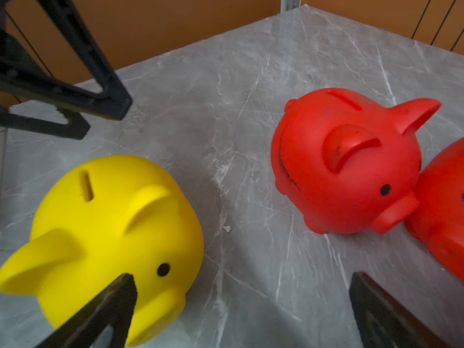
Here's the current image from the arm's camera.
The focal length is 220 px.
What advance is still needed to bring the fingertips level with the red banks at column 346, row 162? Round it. ~6 centimeters
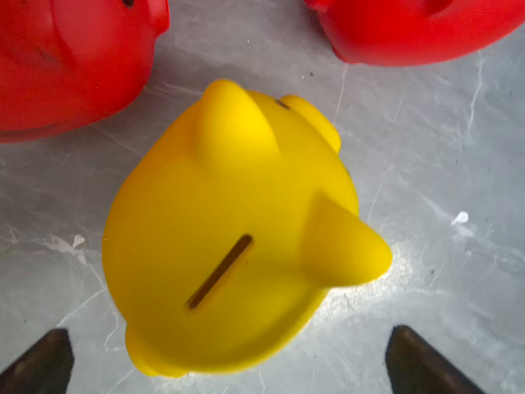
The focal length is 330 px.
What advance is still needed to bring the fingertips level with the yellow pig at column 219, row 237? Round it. ~2 centimeters
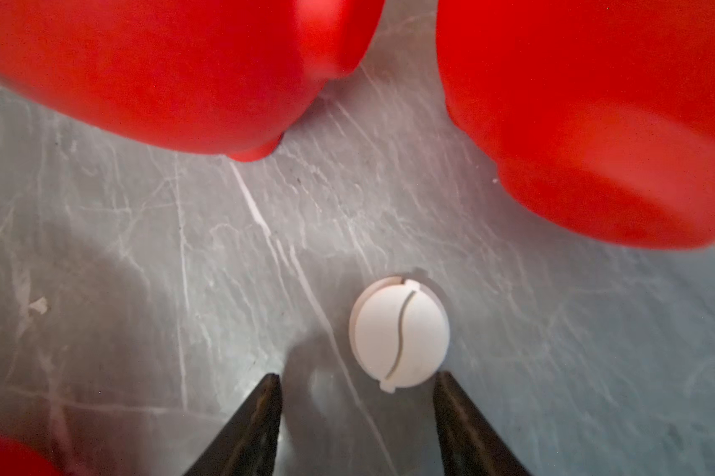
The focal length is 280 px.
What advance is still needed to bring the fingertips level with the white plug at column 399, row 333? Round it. ~1 centimeter
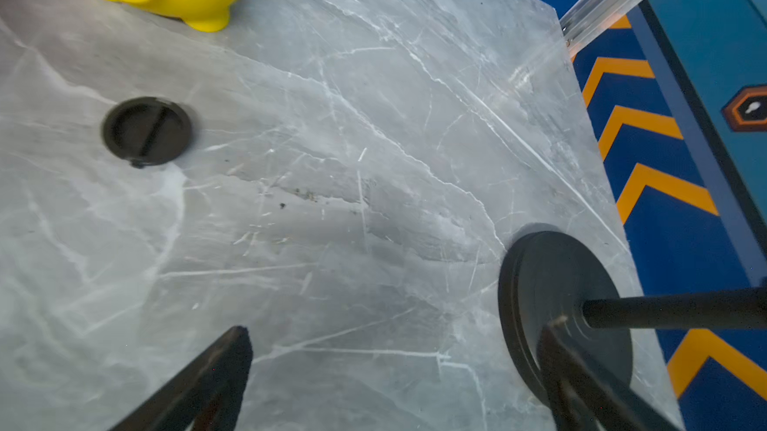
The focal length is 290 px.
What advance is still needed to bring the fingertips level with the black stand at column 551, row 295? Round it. ~9 centimeters
